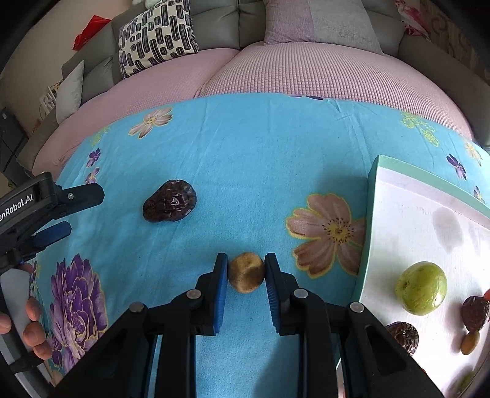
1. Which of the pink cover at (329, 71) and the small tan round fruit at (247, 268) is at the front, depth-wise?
The small tan round fruit, I think.
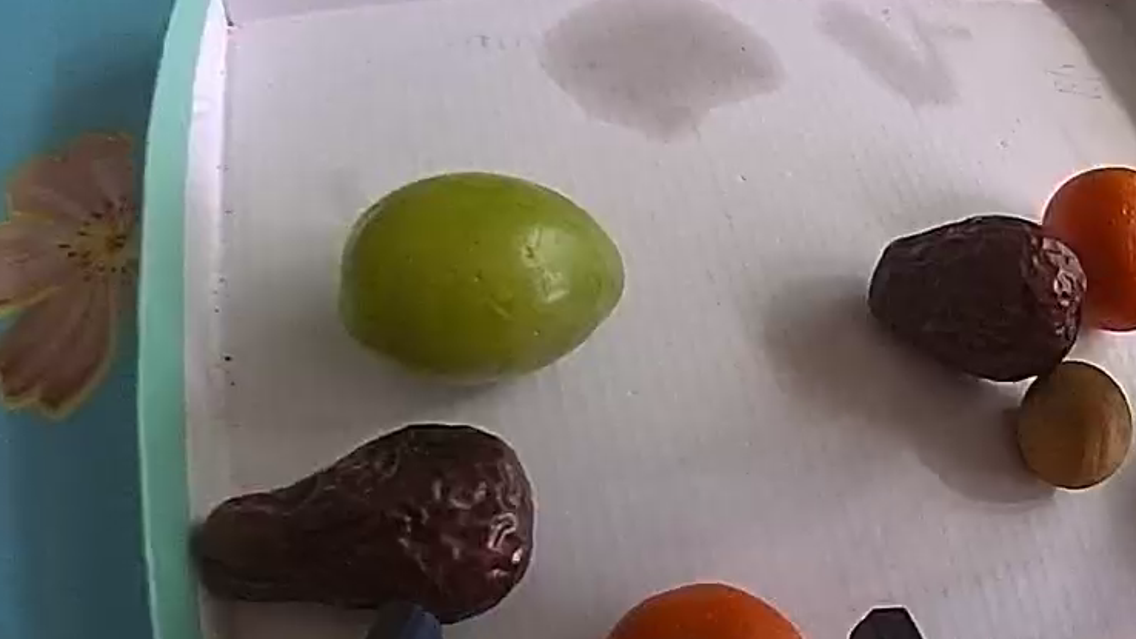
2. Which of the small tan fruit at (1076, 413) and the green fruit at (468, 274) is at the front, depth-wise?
The green fruit, I think.
